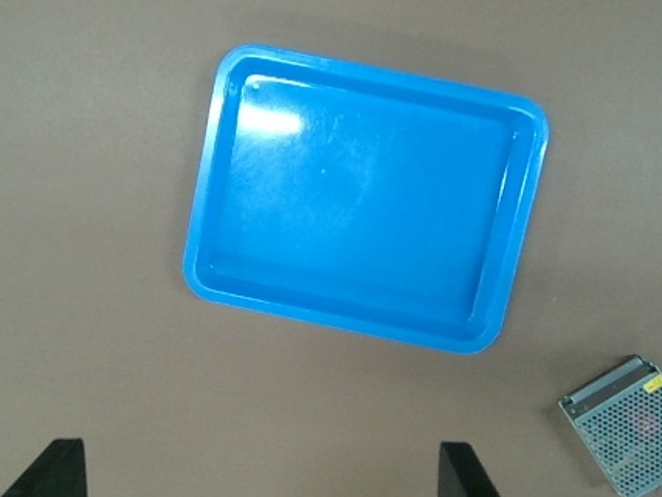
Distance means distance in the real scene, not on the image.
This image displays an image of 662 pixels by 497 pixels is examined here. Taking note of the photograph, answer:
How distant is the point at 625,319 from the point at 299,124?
0.404m

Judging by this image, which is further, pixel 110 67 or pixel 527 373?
pixel 527 373

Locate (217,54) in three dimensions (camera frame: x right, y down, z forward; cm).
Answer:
(-11.8, -20.1, 61.8)

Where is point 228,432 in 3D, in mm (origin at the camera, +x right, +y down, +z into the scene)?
(-115, 208, 670)

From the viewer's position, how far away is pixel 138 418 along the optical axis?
66.8 cm

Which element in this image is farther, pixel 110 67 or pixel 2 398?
pixel 2 398

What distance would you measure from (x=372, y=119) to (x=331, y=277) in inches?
6.76

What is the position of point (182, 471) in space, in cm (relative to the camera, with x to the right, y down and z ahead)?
(-17.0, 25.5, 67.6)

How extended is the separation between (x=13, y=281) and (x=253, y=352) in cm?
27.9

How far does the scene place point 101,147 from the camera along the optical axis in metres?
0.630

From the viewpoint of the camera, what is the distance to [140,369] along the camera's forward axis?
0.661m

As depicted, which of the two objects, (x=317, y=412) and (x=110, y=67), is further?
(x=317, y=412)

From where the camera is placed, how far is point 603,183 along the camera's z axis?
63.7cm

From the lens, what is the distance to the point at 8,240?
25.26 inches

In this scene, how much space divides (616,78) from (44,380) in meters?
0.695

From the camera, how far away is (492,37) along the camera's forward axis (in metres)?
0.618

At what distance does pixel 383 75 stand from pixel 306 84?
8.2 centimetres

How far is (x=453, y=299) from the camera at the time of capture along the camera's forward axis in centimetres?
65.0

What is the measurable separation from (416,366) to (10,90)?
52.9cm

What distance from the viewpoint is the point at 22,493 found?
11.9cm

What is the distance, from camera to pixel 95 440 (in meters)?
0.671
